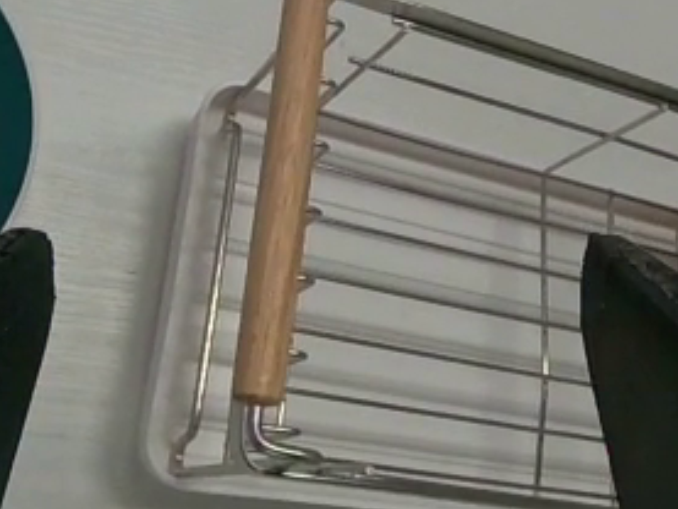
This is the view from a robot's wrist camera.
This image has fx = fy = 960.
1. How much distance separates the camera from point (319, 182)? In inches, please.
18.7 in.
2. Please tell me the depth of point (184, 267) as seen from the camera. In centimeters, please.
44.5 cm.
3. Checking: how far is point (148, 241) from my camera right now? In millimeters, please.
442 mm.
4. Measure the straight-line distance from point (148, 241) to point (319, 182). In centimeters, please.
8.9 cm.
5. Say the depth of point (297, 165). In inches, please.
11.0 in.
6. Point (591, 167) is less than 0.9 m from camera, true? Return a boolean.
True
